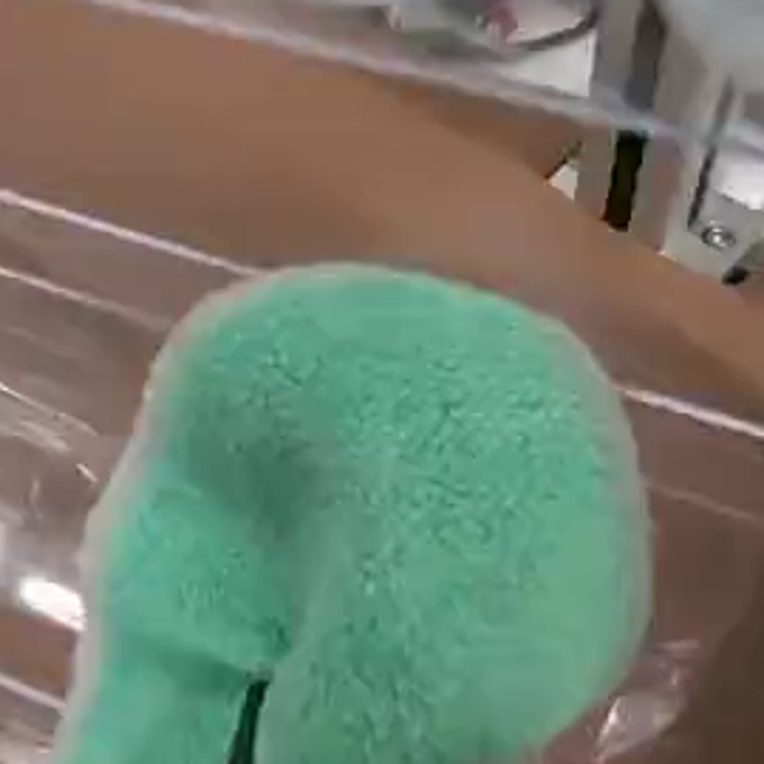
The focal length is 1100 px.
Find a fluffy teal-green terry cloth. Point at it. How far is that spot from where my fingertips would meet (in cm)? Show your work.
Where the fingertips would meet: pixel (325, 734), depth ~ 15.6 cm
Fluffy teal-green terry cloth: pixel (372, 507), depth ~ 12.0 cm
Forward = object depth - fingertip depth = 12.0 - 15.6 = -3.6 cm
Right of the fingertips ~ 0.7 cm
Down from the fingertips ~ -3.7 cm
Distance = sqrt(forward**2 + right**2 + down**2) = sqrt((-3.6)**2 + 0.7**2 + (-3.7)**2) = 5.2 cm
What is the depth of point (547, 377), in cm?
12.8
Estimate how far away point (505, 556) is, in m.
0.117
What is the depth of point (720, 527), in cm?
33.2
